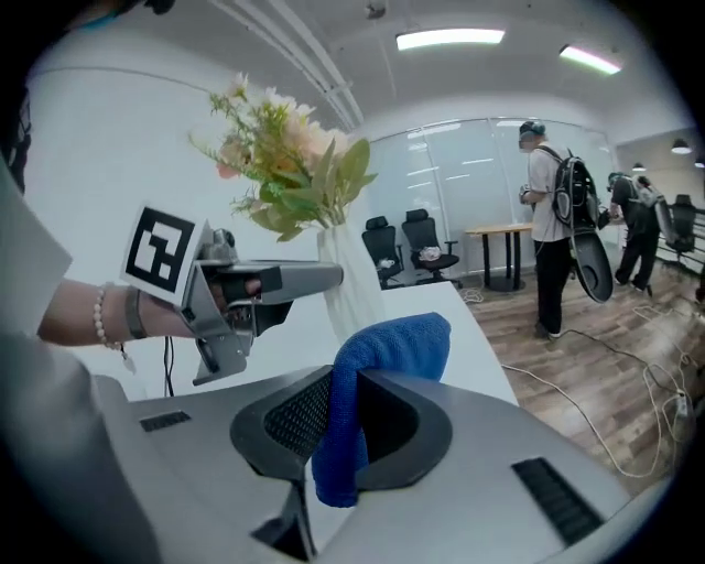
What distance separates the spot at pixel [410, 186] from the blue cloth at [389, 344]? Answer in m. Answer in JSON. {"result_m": 2.751}
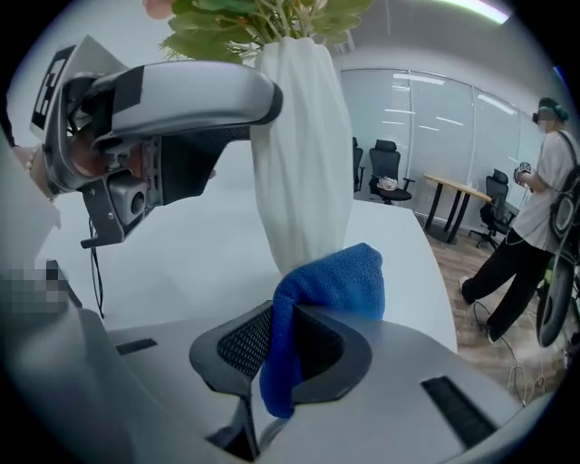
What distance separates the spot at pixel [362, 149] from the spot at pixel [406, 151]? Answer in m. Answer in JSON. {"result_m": 0.722}
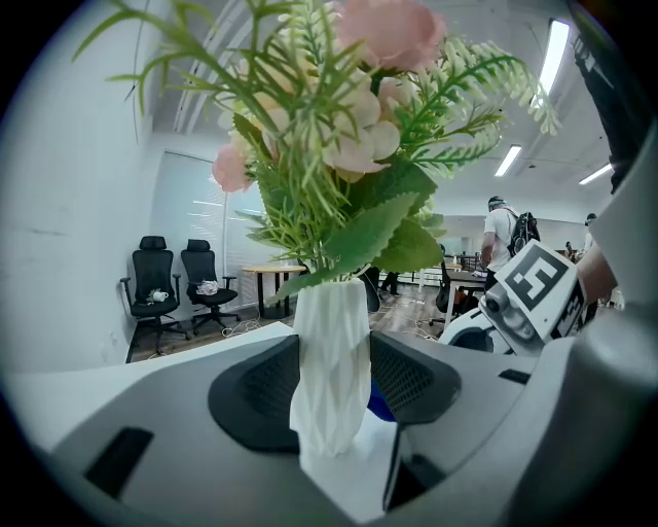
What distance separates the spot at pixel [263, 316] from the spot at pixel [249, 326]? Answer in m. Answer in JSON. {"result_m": 0.371}
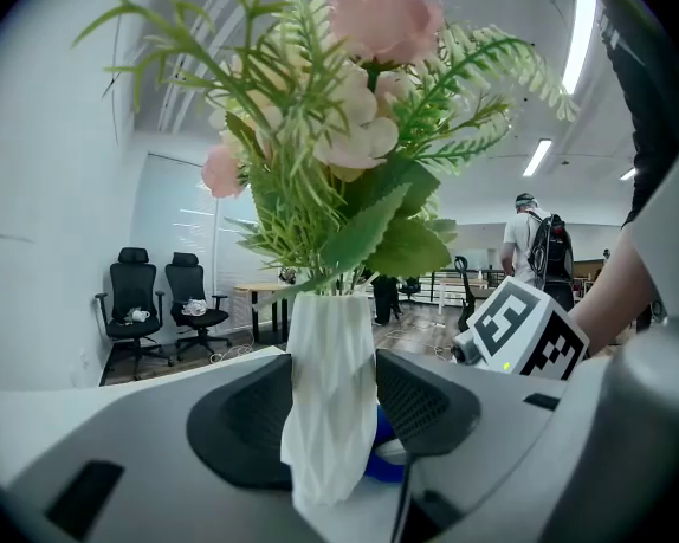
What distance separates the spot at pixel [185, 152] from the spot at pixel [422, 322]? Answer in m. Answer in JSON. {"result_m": 4.800}
